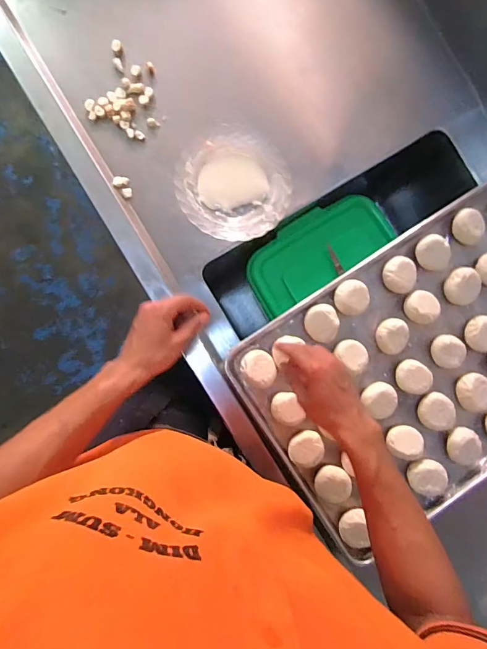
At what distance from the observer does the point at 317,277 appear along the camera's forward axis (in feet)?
2.360

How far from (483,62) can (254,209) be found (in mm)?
452

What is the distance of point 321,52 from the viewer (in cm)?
70.8

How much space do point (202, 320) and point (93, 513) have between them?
313mm

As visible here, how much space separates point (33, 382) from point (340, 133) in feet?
4.324

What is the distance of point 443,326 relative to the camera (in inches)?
26.54

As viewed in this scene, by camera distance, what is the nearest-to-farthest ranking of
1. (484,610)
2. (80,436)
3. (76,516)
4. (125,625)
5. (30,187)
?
(125,625) → (76,516) → (80,436) → (484,610) → (30,187)

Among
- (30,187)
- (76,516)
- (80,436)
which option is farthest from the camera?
(30,187)

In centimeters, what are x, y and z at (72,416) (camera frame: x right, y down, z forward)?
(-18.4, 9.9, 42.2)

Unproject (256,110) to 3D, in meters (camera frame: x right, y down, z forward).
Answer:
(0.024, -0.388, 0.712)

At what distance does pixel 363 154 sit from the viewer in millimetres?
697

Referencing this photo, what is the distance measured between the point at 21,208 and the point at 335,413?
153.6cm

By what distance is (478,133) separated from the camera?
0.717 m

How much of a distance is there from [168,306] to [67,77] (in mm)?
483

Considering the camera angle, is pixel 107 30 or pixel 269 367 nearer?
pixel 269 367

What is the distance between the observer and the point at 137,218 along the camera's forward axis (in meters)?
0.645

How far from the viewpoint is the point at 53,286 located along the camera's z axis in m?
1.524

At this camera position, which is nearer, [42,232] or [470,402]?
[470,402]

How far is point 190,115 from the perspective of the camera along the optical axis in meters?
0.674

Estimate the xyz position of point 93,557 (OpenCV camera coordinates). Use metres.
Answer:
(-0.080, 0.123, 0.208)

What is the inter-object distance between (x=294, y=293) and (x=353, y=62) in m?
0.422

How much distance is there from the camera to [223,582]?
235 millimetres

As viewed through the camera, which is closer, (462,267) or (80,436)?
(80,436)
